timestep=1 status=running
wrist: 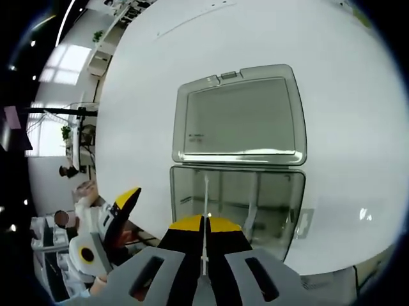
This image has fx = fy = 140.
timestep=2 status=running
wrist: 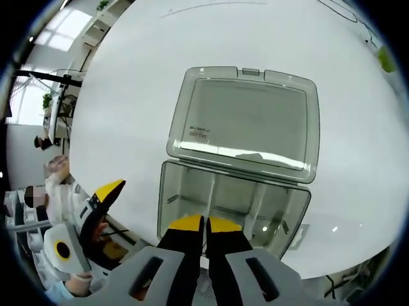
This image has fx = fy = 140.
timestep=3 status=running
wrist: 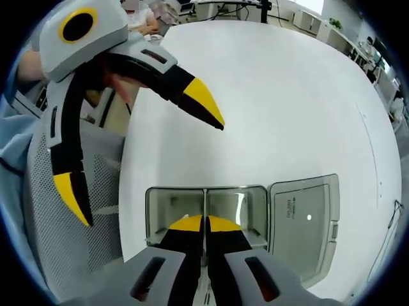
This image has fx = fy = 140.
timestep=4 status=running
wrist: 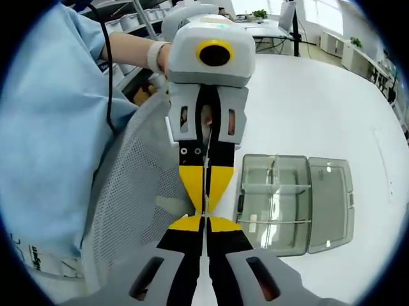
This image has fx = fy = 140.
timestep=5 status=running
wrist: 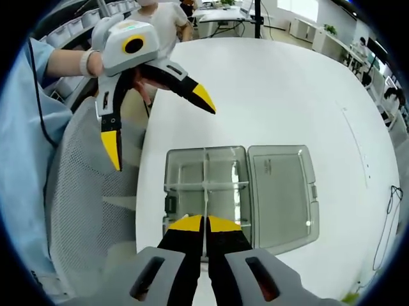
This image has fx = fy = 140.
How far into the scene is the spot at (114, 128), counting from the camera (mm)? Roughly 125 millimeters
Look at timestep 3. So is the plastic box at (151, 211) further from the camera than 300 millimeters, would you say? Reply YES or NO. NO
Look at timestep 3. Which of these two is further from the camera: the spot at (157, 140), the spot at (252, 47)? The spot at (252, 47)
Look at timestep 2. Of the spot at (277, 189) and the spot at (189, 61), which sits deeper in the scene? The spot at (189, 61)
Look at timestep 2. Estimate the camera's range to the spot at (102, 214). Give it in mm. Roughly 134 millimeters
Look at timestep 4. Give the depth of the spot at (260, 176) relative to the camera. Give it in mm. Roughly 234 millimeters
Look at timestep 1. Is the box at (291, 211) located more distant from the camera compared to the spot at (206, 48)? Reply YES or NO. NO
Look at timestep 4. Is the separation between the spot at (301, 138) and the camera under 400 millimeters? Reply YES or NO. YES
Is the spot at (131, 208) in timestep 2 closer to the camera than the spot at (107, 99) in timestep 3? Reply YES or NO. YES
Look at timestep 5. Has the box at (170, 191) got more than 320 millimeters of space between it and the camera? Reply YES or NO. NO
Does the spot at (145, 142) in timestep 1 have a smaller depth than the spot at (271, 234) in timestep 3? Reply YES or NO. NO
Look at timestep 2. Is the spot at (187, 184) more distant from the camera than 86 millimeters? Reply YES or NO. YES
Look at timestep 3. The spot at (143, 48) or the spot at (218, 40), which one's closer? The spot at (143, 48)
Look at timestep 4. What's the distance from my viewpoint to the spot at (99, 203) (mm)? Roughly 149 millimeters
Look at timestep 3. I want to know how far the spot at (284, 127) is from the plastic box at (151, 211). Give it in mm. Roughly 203 millimeters
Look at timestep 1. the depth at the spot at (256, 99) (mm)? Roughly 138 millimeters
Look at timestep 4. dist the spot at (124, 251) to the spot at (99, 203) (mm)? Roughly 96 millimeters
